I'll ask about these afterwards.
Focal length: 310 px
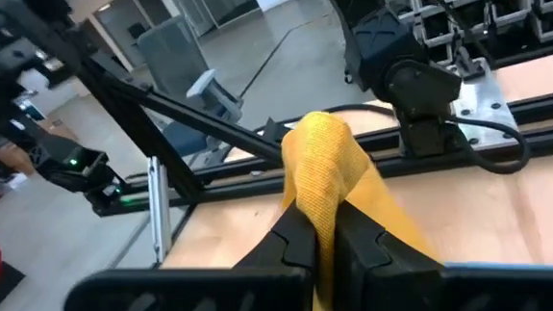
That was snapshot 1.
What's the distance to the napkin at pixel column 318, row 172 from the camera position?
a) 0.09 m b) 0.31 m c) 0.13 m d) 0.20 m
a
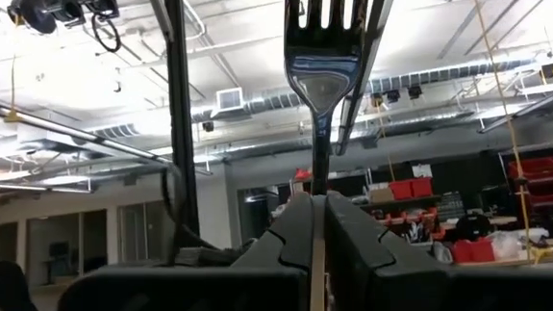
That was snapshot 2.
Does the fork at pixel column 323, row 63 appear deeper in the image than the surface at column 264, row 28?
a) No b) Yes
a
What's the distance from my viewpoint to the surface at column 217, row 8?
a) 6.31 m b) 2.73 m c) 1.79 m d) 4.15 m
b
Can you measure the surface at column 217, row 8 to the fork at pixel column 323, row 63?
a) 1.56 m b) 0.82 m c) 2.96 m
c
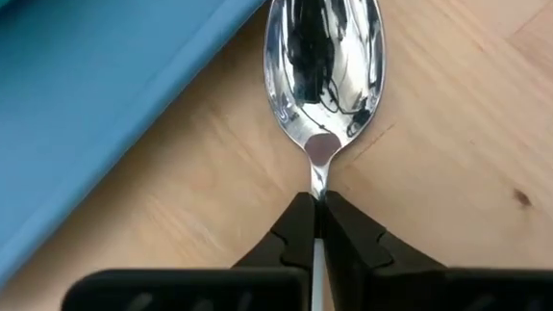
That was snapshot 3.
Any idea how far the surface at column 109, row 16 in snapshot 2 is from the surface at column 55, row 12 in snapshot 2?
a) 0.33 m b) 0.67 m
a
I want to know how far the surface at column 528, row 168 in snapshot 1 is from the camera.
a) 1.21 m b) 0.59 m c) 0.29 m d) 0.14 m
c
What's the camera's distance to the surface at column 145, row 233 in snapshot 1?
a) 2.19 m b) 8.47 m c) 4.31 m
a
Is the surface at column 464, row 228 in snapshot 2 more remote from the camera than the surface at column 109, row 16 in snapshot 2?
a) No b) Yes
b
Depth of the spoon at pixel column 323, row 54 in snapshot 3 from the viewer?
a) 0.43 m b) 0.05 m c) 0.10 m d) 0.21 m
c
